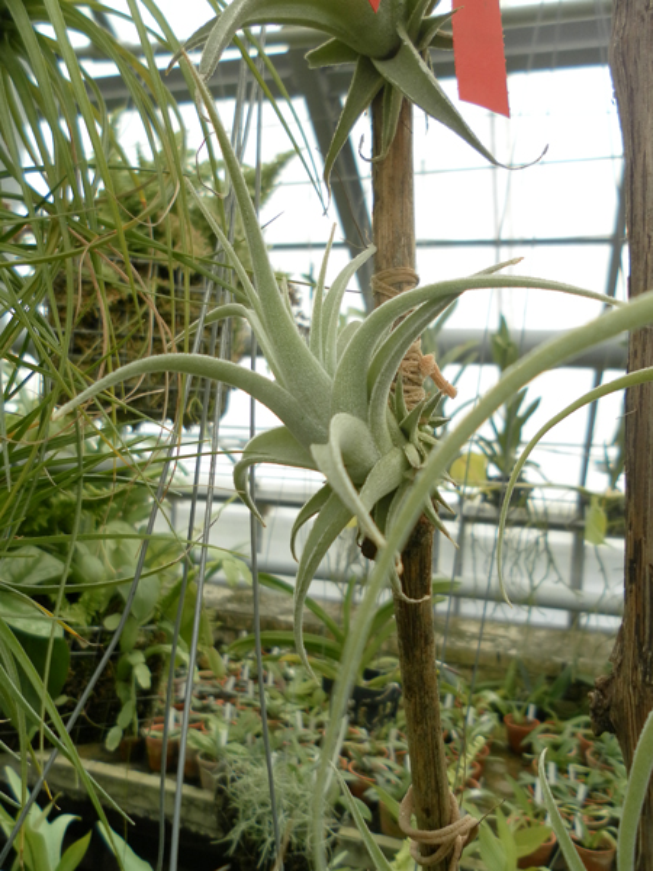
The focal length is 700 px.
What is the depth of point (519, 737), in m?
1.822
